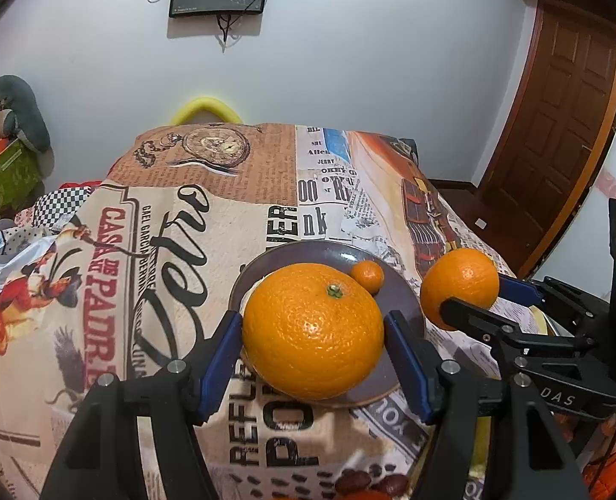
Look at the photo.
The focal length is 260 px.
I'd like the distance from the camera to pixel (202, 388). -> About 2.7 in from the camera.
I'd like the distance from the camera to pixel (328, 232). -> About 13.8 in from the camera.
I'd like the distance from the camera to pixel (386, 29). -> About 36.4 in from the camera.
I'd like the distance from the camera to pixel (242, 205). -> About 14.4 in from the camera.
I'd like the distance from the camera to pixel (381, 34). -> About 37.2 in from the camera.
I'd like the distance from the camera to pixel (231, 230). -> About 12.9 in from the camera.
